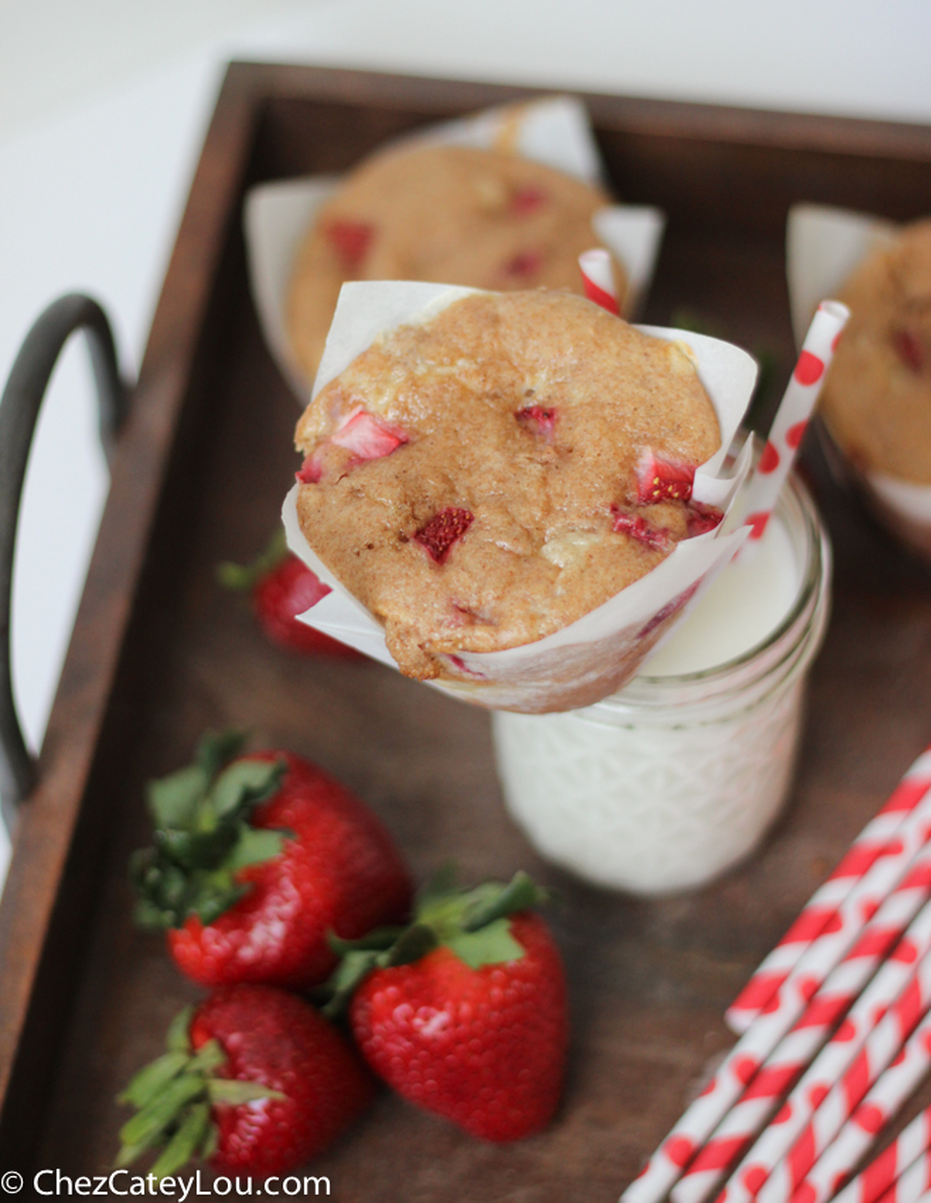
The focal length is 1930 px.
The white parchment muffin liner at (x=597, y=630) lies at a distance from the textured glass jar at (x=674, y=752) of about 7.1 centimetres.
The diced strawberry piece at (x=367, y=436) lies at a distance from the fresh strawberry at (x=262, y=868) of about 9.5 centimetres.
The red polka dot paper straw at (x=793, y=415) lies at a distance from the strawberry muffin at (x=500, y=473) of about 5.7 centimetres.
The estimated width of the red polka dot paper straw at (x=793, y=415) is 0.6 centimetres.
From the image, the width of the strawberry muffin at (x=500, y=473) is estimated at 7.3 centimetres.
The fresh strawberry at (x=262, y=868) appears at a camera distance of 38.5 centimetres.
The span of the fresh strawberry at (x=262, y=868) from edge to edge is 4.7 centimetres.
